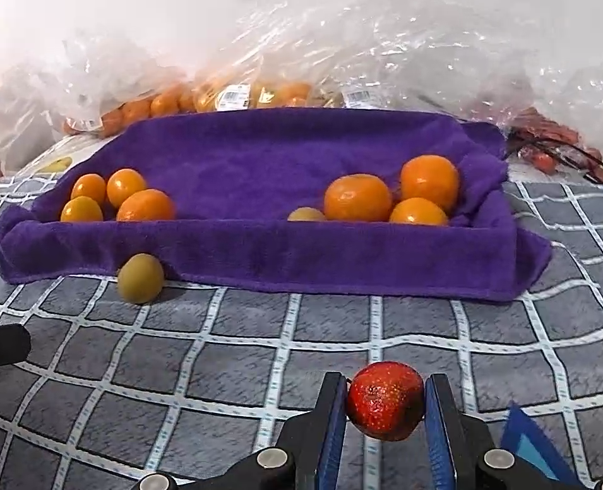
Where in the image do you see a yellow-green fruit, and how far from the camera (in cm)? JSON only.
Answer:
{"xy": [141, 278], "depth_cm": 20.0}

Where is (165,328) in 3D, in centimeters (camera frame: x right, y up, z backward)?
(-7.2, -4.1, -19.1)

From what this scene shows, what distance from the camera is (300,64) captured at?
17.21 inches

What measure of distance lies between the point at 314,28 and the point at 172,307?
375 millimetres

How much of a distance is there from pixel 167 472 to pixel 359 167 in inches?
10.17

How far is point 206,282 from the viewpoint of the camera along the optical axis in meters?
0.21

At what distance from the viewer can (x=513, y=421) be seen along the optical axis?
0.413 feet

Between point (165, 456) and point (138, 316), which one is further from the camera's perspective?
point (138, 316)

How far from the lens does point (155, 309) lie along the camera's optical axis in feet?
0.66

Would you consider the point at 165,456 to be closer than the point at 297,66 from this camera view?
Yes

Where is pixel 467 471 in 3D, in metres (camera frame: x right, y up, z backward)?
(0.032, -0.046, -0.064)

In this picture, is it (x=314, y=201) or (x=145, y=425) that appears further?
(x=314, y=201)

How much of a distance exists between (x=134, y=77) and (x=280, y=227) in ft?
1.29

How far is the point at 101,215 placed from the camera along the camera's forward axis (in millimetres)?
257

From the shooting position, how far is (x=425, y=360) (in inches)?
6.21

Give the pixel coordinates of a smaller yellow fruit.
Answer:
[307,214]

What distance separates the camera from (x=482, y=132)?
33.8cm

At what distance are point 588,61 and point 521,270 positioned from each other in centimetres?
40.8

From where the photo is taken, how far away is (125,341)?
184 mm

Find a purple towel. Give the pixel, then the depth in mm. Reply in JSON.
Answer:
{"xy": [276, 158], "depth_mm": 341}

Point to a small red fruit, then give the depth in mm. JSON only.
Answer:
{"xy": [385, 401], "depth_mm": 100}
